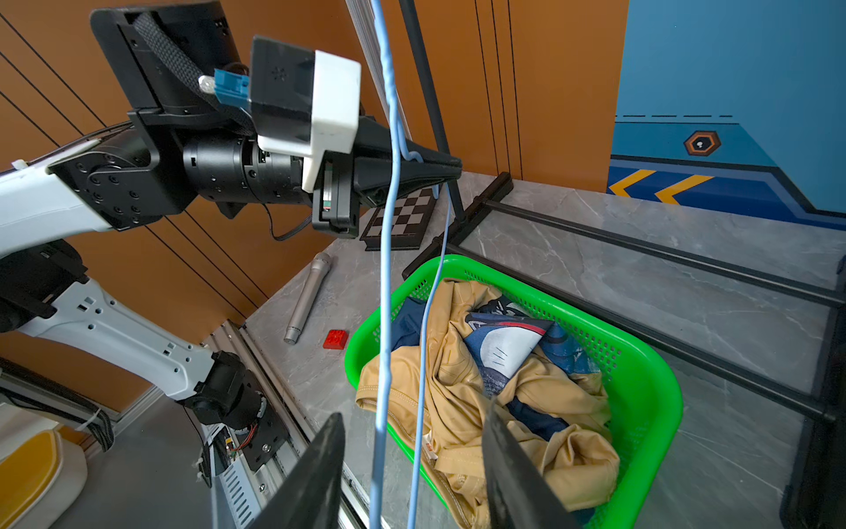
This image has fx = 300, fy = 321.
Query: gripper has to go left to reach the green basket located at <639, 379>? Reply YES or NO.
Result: NO.
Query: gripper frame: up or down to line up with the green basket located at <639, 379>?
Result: Down.
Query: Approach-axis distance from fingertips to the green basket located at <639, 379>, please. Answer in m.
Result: 0.185 metres.
